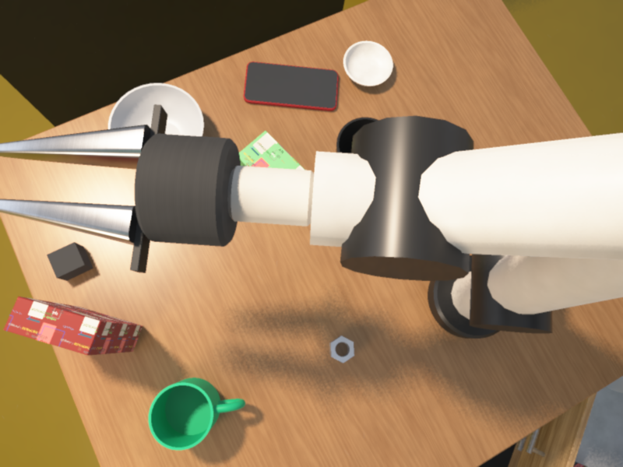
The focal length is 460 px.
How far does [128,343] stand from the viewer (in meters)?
0.613

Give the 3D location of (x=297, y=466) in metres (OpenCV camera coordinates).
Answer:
(-0.018, 0.315, 0.626)

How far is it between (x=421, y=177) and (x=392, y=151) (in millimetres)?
27

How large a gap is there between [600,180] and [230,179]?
0.742ft

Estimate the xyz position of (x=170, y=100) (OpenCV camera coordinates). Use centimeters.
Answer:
(-21.4, -20.3, 70.5)

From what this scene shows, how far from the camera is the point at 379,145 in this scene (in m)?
0.318

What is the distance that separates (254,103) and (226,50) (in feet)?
2.310

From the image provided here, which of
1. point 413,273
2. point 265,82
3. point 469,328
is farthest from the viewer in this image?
point 265,82

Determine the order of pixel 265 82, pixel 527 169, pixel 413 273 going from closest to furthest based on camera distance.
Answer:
pixel 527 169, pixel 413 273, pixel 265 82

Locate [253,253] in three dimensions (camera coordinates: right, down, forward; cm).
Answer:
(-8.6, 2.9, 68.6)

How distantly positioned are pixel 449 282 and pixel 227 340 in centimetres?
32.7

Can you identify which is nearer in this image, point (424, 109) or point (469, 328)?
point (469, 328)

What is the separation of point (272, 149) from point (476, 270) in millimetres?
336

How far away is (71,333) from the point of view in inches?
19.33

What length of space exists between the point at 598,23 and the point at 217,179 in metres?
1.881

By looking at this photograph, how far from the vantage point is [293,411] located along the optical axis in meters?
0.641

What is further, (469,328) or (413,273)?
(469,328)

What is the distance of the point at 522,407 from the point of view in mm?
666

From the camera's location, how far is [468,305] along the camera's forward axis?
61.2 centimetres

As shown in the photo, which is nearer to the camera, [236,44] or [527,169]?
[527,169]

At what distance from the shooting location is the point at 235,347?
65.5 cm

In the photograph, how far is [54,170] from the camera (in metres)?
0.692

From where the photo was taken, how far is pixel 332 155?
1.088 feet
